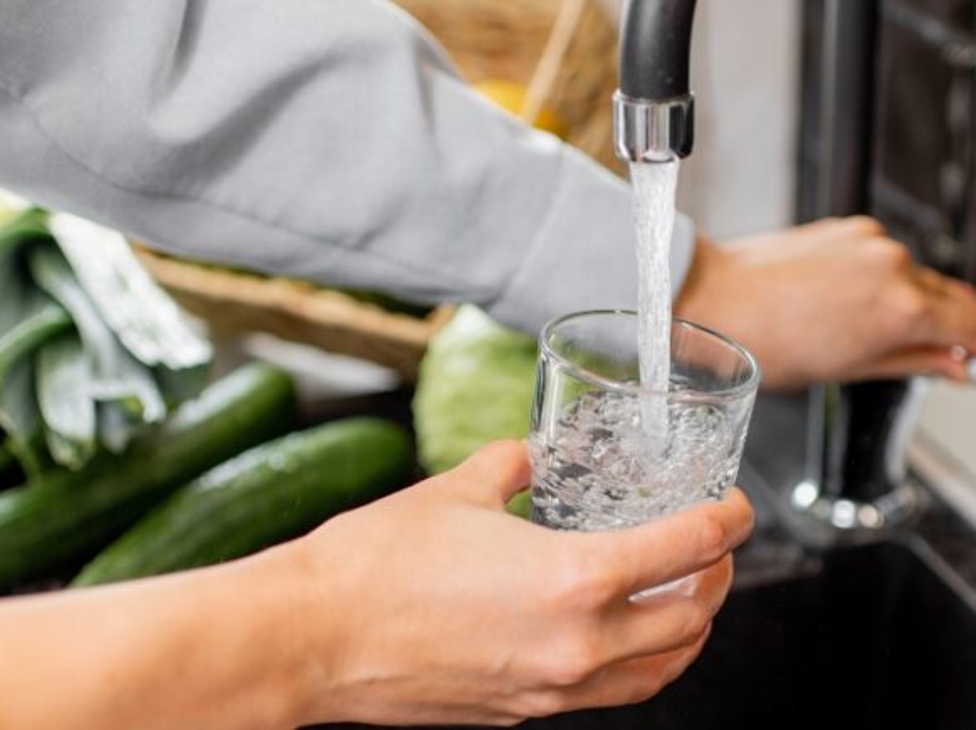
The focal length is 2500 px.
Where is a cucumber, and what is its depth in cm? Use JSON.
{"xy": [110, 489], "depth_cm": 116.5}
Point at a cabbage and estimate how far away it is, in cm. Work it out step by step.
Location: (472, 388)
Endpoints: (434, 472), (499, 324)
Size in the image = sqrt((499 - 434)^2 + (472 - 324)^2) = 162 px
Physical size ≈ 7.3 cm
Depth = focal length * physical size / size in the image = 2500 * 7.3 / 162 = 112.7 cm
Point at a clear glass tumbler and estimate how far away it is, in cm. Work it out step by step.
Location: (615, 432)
Endpoints: (533, 469), (756, 365)
Size in the image = sqrt((756 - 533)^2 + (469 - 365)^2) = 246 px
Physical size ≈ 8.6 cm
Depth = focal length * physical size / size in the image = 2500 * 8.6 / 246 = 87.4 cm
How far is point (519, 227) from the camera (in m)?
1.017
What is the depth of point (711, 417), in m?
0.861
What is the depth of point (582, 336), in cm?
89.2
